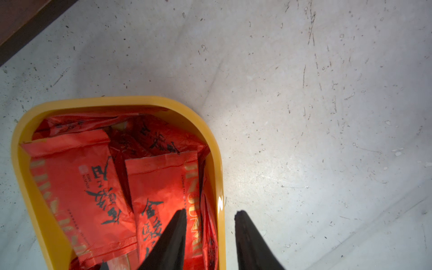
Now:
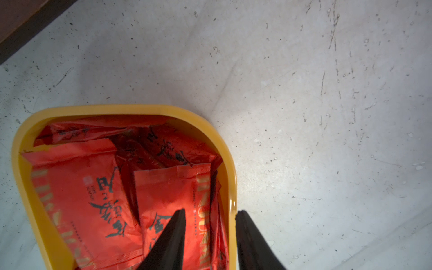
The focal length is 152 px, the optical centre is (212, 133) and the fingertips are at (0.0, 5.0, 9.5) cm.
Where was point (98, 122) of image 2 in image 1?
[92, 113]
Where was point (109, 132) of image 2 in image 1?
[102, 122]
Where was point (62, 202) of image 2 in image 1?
[59, 190]
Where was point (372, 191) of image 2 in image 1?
[356, 178]
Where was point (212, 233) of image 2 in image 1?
[202, 220]
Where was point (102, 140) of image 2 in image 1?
[97, 131]
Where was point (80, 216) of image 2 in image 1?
[77, 203]
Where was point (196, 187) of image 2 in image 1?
[185, 174]
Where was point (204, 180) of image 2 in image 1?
[192, 167]
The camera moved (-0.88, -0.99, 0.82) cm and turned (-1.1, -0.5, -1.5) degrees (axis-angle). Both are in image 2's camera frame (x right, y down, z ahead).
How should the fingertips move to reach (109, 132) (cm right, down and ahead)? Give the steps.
Same point in image 1: (102, 122)
Lens distortion: small, but non-square pixels can throw off triangulation
Depth ≈ 10.1 cm
Right of the camera = (x - centre x) * depth / focal length = (109 - 212) * 10.1 / 152 = -6.8 cm
Down from the camera = (y - centre y) * depth / focal length = (132 - 133) * 10.1 / 152 = -0.1 cm
Offset = (right, down, depth) - fingertips = (-6.8, -0.1, 10.1) - (0.0, 5.0, 9.5) = (-6.8, -5.1, 0.6) cm
Is that point where the fingertips would close? no
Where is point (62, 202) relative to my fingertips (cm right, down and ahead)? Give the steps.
Same point in image 1: (59, 190)
Lens distortion: small
Corrected for the turn = (59, 190) rotated by (1.1, 0.5, 1.5) degrees = (61, 182)
Disparity in y = 182 - 202 = -20 px
Pixels from centre = 182 - 133 = 49 px
Depth = (focal length * move down - pixels from centre * move ahead) / disparity = (152 * (-0.99) - 49 * 0.82) / (-20) = (-150.48 - 40.18) / (-20) = -190.66 / (-20) = 9.5 cm
Right of the camera ≈ -9.4 cm
Down from the camera ≈ 4.1 cm
Offset = (right, down, depth) - fingertips = (-9.4, 4.1, 9.5) - (0.0, 5.0, 9.5) = (-9.4, -0.9, 0.0) cm
Is that point where the fingertips would close? no
